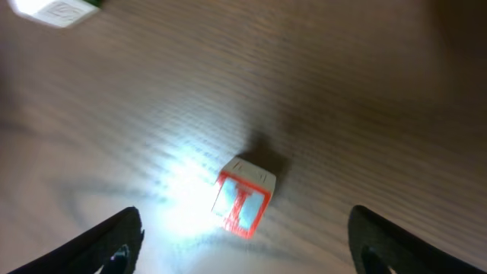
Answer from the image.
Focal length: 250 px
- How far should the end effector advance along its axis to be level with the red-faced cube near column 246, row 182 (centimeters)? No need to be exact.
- 3 cm
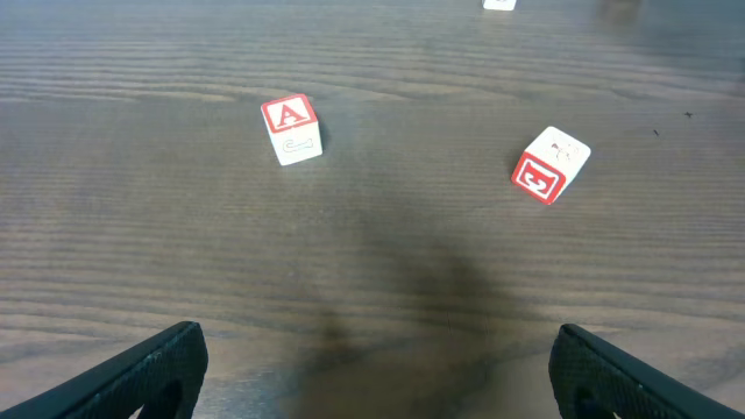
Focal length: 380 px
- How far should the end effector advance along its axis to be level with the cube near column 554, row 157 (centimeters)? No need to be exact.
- 14 cm
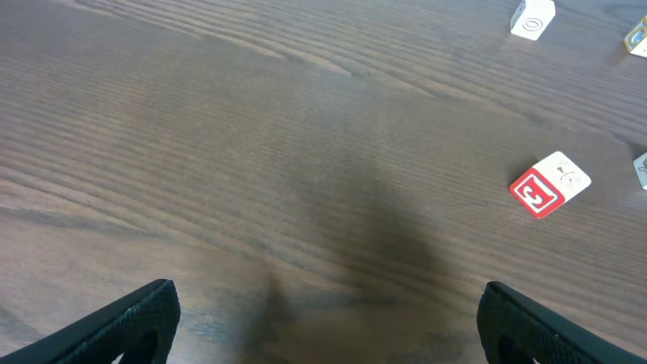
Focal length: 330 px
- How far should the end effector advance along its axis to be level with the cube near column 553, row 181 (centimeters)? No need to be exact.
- 12 cm
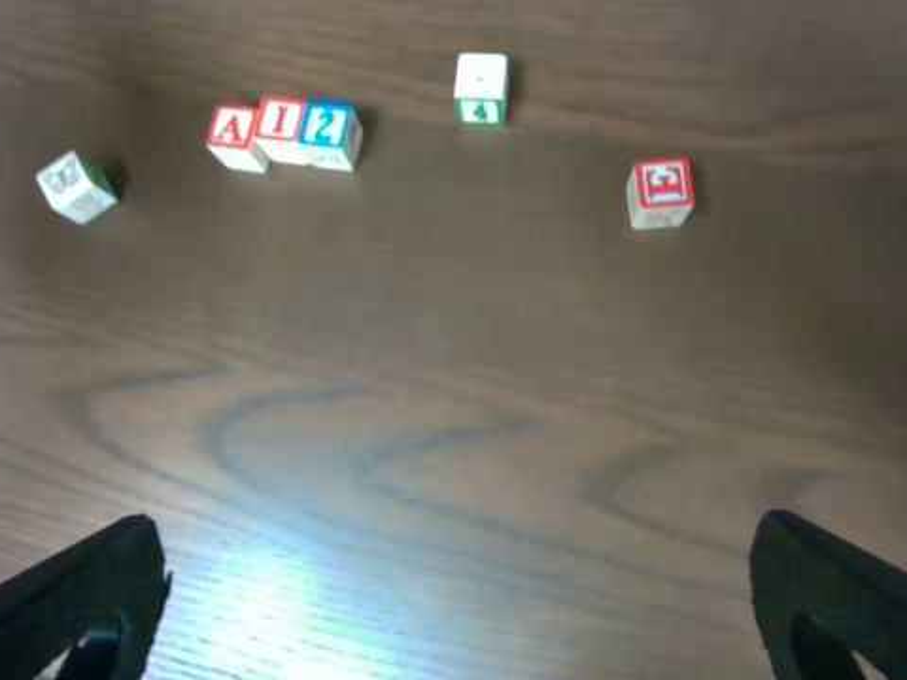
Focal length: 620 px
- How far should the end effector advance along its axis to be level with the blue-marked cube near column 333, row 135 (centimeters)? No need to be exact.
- 32 cm
